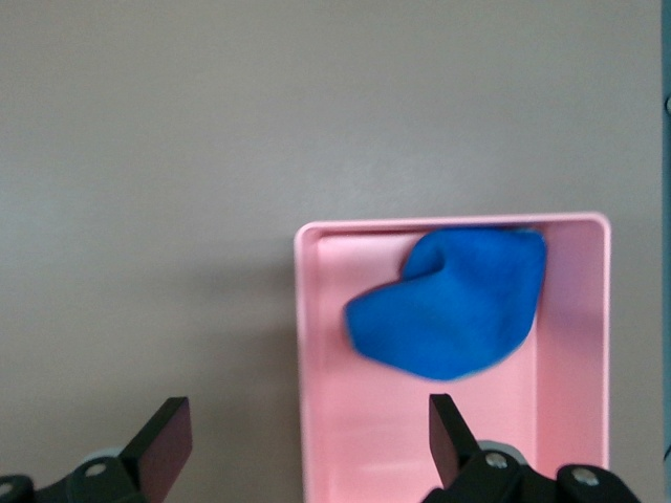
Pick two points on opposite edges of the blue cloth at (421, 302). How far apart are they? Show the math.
Actual size ≈ 17.7 cm
Opposite edges: (353, 300), (536, 306)
Apparent size = √((536 - 353)² + (306 - 300)²) = 183 px
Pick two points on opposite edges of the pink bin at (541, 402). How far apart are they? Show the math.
Actual size ≈ 24.3 cm
Opposite edges: (300, 364), (607, 353)
Apparent size = √((607 - 300)² + (364 - 353)²) = 307 px
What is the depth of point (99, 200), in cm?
41.4
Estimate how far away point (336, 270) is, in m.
0.414
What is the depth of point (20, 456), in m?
0.431
